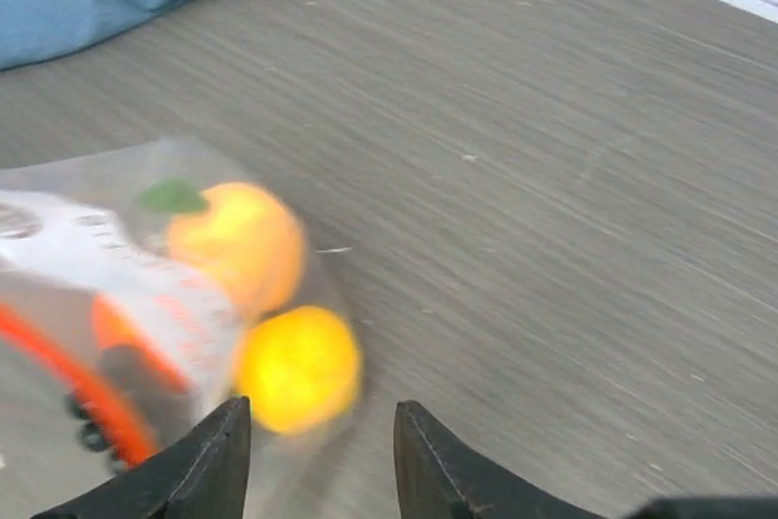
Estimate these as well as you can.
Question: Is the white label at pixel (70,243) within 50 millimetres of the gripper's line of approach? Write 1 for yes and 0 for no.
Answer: 0

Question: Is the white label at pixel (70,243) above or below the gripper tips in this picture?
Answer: above

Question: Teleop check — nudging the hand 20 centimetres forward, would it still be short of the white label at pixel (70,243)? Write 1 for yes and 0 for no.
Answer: 0

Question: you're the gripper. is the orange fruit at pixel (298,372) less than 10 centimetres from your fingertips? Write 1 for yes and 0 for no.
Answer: 0

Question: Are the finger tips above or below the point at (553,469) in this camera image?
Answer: above

